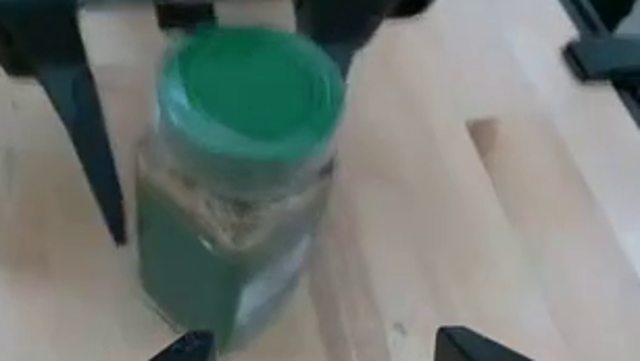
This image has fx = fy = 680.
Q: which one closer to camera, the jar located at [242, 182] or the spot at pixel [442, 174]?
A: The jar located at [242, 182] is closer to the camera.
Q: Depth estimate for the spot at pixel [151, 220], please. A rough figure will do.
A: Maybe 17 cm.
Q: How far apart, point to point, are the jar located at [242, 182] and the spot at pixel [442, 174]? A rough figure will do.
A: I'd say 16 cm.
